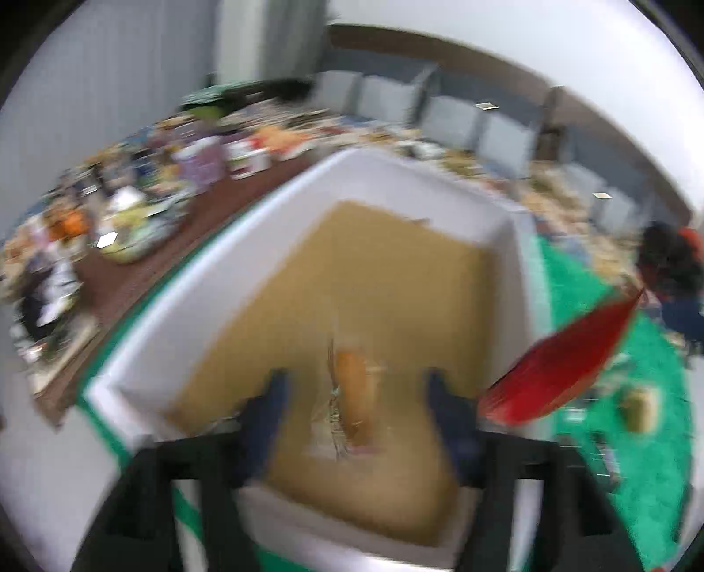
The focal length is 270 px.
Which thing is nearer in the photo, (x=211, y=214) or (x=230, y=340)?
(x=230, y=340)

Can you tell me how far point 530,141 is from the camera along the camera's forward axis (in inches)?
35.44

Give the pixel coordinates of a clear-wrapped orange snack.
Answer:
(354, 397)

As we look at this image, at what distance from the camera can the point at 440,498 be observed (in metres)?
0.184

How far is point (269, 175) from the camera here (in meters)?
0.671

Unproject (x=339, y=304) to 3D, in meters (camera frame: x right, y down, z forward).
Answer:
(-0.014, 0.021, 0.317)

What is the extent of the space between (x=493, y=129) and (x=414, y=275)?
39.68 inches

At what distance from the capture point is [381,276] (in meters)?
0.354

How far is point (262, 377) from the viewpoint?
0.245 metres

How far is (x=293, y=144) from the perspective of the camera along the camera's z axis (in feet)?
2.465

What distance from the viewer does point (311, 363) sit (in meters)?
0.263

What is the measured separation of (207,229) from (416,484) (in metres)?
0.573

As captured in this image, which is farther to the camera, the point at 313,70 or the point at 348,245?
the point at 313,70

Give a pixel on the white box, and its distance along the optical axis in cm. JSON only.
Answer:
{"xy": [219, 282], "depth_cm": 23.8}

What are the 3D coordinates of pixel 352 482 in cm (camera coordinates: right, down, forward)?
(0.0, 16.8, 19.1)

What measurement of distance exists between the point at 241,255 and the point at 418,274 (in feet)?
0.757

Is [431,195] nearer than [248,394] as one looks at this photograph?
No

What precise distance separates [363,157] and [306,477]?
0.438 m

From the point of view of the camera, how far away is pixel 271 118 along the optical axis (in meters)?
0.995
